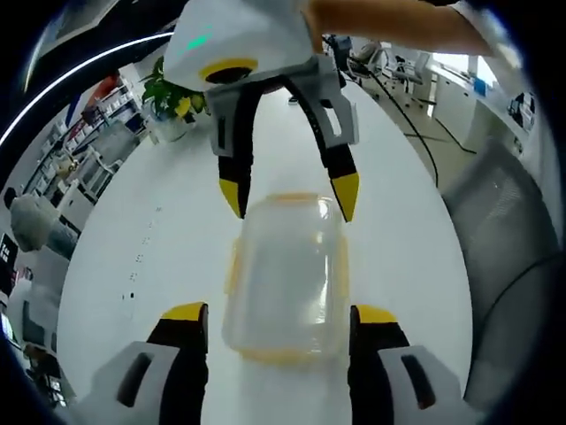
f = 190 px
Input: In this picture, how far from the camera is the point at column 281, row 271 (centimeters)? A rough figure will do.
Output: 24 centimeters
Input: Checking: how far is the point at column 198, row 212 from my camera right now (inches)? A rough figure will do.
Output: 13 inches
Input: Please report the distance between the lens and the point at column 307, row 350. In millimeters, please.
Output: 179 millimeters
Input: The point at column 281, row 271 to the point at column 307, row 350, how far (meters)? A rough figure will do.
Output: 0.11 meters
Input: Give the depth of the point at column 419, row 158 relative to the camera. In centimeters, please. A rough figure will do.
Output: 32 centimeters
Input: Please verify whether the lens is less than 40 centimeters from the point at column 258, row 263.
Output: yep
